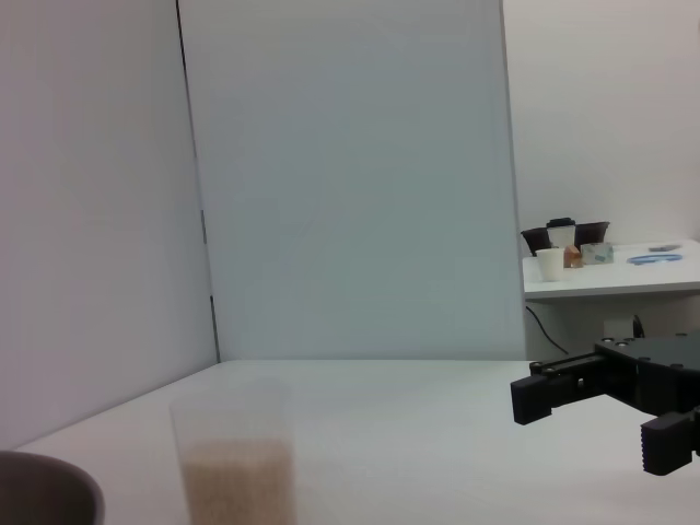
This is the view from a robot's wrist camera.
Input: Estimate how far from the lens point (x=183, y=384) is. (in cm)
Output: Approximately 76.4 cm.
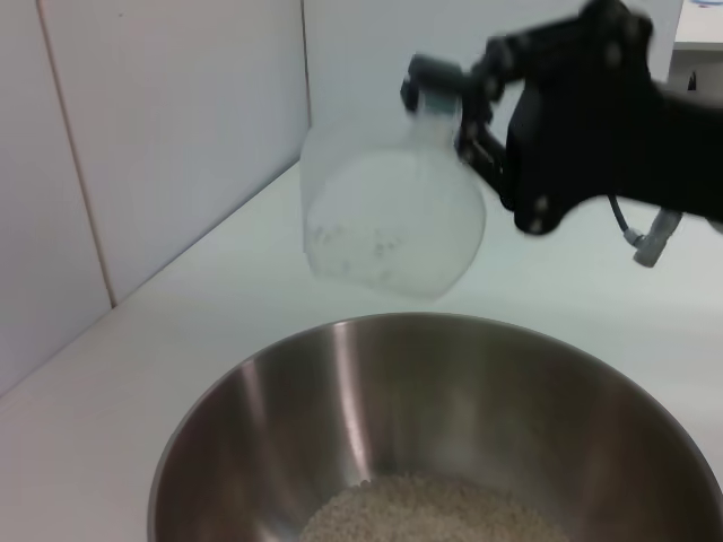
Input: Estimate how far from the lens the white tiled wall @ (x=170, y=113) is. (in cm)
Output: Approximately 57.7 cm.
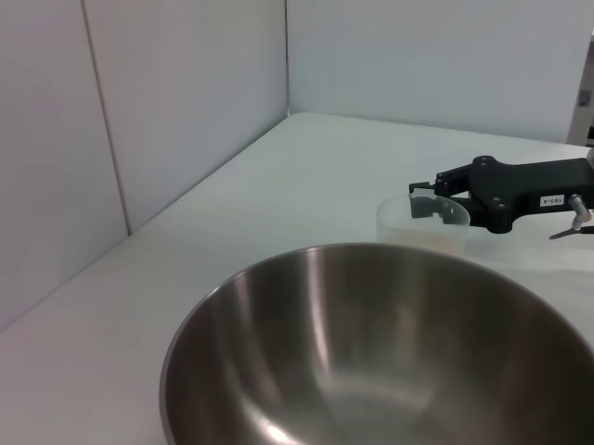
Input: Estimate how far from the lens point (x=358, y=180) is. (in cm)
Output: Approximately 65.9 cm.
